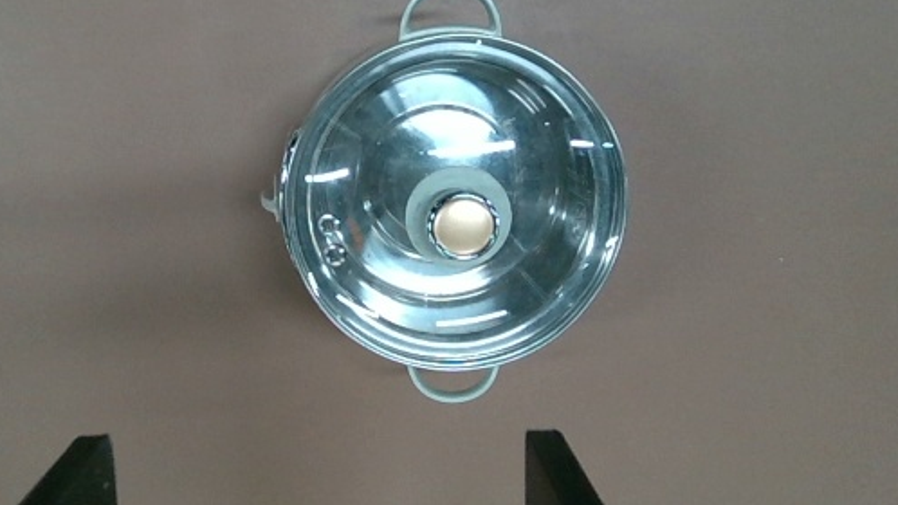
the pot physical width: 10 inches
